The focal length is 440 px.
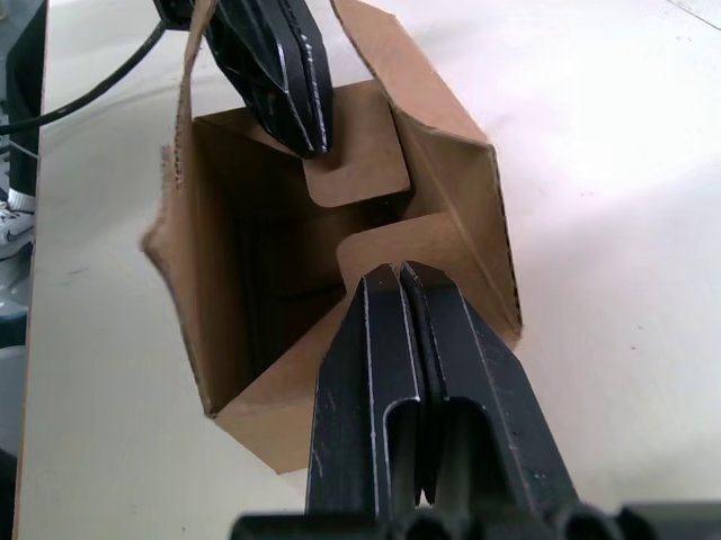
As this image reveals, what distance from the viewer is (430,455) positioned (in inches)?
2.44

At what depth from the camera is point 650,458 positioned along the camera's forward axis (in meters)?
0.13

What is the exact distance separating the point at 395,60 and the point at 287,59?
34 millimetres

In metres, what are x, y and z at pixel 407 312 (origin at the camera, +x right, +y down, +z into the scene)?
(0.008, 0.008, 0.075)

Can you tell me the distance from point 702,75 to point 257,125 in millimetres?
216

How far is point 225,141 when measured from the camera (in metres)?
0.14

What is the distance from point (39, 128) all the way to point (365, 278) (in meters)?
0.28

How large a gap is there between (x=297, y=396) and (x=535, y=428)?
0.05 m

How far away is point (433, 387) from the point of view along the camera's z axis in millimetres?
61

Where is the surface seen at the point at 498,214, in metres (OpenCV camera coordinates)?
(0.026, -0.010, 0.084)

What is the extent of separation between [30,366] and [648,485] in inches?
9.05

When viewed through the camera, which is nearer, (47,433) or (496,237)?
(496,237)

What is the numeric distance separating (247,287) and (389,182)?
0.199 feet

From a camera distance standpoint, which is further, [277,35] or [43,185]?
[43,185]

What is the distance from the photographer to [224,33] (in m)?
0.14

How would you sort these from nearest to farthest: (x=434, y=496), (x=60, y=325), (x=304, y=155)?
(x=434, y=496), (x=304, y=155), (x=60, y=325)

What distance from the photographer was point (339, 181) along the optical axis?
135 mm

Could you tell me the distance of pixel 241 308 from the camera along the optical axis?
5.60 inches

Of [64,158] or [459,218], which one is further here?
[64,158]

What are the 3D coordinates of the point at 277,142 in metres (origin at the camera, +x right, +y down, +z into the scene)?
(-0.028, -0.042, 0.148)

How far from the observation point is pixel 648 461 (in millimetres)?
126

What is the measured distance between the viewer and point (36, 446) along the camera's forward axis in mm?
165

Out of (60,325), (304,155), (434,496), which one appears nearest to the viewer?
(434,496)
